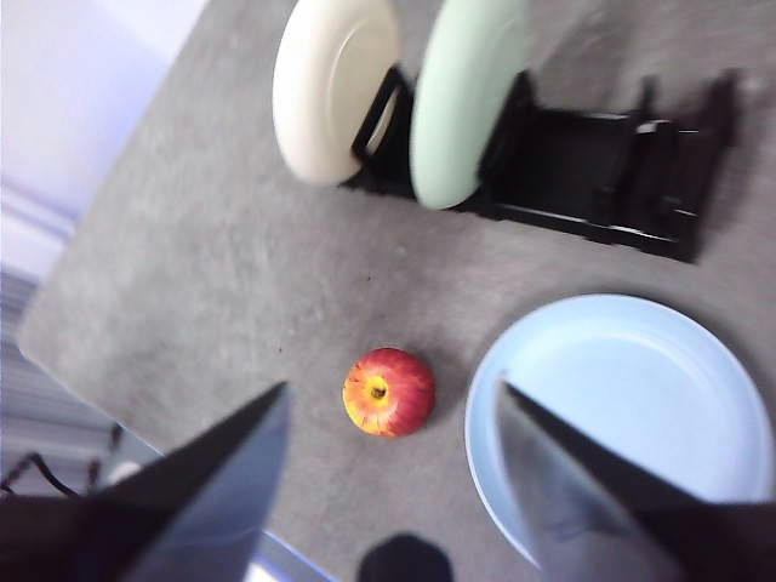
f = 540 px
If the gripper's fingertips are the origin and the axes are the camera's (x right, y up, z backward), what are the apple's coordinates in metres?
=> -0.006, -0.050, -0.298
